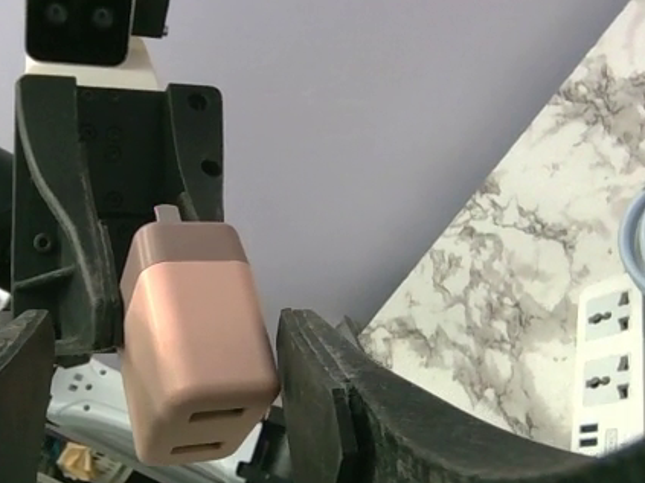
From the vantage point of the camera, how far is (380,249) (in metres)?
0.830

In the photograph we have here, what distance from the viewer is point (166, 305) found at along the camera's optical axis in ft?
0.452

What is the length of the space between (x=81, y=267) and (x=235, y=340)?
0.181ft

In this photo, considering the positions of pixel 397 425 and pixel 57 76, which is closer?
pixel 397 425

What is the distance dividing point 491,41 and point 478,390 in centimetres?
38.3

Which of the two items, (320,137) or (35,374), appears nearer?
(35,374)

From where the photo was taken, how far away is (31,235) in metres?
0.217

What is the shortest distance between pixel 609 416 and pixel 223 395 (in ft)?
1.258

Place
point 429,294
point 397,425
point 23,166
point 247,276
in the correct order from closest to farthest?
point 397,425, point 247,276, point 23,166, point 429,294

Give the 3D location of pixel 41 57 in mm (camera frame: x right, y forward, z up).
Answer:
(-110, 246, 73)

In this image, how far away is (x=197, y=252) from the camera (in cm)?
14.8

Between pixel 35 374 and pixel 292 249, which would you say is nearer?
pixel 35 374

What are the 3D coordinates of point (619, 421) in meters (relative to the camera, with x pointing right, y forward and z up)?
(0.179, 0.445, -0.111)

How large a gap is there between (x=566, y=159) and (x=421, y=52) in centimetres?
19.2

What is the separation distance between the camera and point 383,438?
82mm

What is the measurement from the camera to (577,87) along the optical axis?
0.719 metres

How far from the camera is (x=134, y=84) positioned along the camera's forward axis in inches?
10.03

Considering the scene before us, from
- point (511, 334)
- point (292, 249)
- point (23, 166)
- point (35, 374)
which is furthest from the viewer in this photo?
point (292, 249)

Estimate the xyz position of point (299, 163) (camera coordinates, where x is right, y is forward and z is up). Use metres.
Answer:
(-0.029, 0.769, 0.089)

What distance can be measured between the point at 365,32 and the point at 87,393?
47.0 centimetres

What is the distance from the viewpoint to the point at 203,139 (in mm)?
236

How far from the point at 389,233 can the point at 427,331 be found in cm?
15.6

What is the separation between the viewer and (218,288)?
0.144 metres
